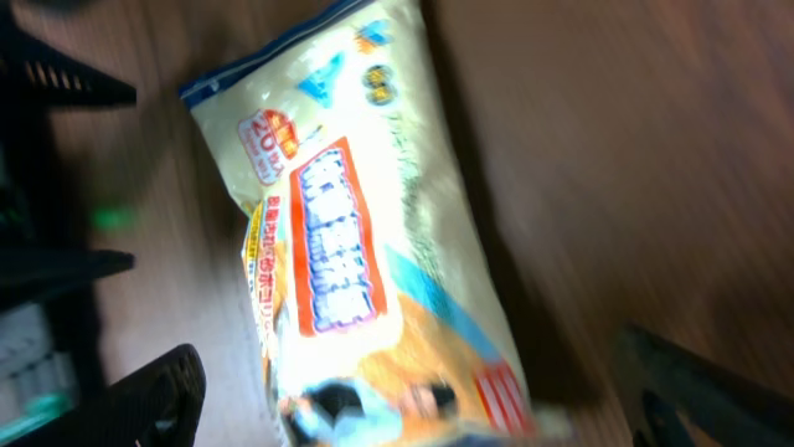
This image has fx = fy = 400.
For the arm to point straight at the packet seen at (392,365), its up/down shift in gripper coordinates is 4.0 centimetres down.
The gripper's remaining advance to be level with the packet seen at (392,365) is 4.3 centimetres.
